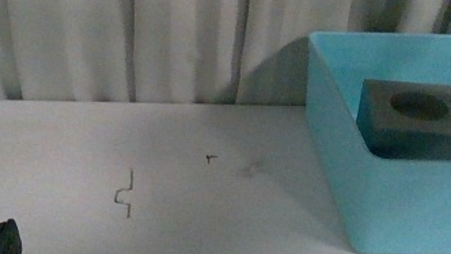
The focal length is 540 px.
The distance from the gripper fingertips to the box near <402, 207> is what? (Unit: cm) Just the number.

35.4

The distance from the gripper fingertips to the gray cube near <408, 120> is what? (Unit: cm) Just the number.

41.4

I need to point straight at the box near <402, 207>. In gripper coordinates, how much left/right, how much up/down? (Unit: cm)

right 16.1, down 19.9

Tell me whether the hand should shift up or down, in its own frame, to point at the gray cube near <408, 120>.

down

